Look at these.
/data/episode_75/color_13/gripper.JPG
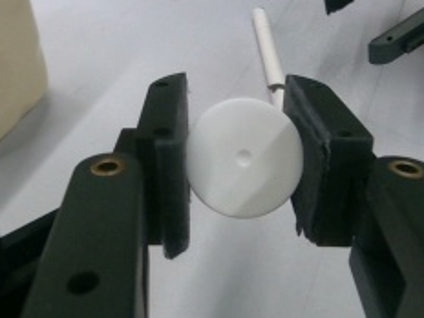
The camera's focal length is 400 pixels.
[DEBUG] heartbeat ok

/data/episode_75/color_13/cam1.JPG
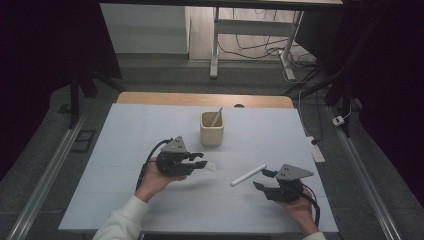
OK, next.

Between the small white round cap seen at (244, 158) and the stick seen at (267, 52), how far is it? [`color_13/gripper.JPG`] They're about 8.2 inches apart.
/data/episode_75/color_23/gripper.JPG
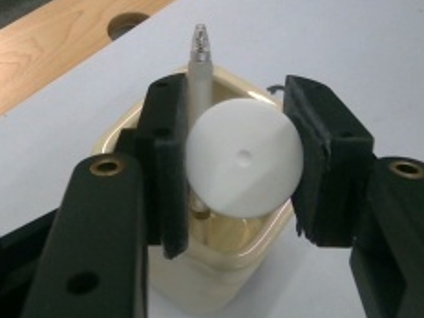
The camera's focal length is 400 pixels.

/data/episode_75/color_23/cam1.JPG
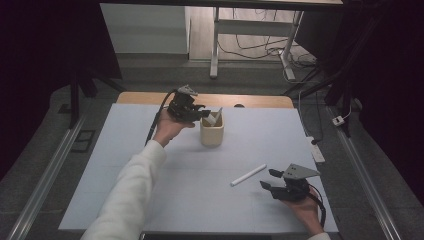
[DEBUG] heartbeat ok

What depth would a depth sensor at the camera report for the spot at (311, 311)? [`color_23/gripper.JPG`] Roughly 9.5 inches from the viewpoint.
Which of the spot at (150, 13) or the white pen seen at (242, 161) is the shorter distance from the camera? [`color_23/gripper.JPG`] The white pen seen at (242, 161), I think.
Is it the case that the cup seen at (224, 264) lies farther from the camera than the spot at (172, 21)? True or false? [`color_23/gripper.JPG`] False.
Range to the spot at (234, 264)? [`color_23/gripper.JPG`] Roughly 5.7 inches.
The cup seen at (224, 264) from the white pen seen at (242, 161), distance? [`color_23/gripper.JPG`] 2.3 inches or so.
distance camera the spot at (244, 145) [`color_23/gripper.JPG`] I'd say 3.9 inches.
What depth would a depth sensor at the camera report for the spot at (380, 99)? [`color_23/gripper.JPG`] That's 13.3 inches.
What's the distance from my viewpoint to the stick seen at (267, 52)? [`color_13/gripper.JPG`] Roughly 11.4 inches from the viewpoint.
